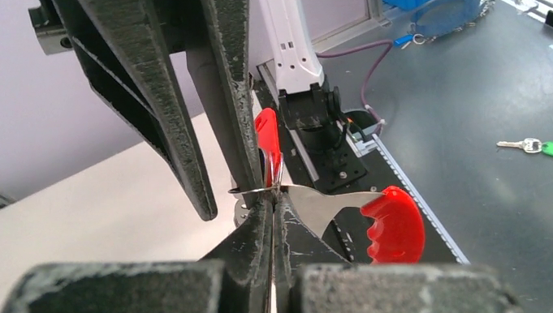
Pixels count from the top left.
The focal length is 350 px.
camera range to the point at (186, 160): 0.11 meters.
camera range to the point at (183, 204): 0.65 meters.
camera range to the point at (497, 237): 0.43 meters.
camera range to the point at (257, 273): 0.07 meters.
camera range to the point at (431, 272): 0.03 meters.
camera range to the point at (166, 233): 0.62 meters.
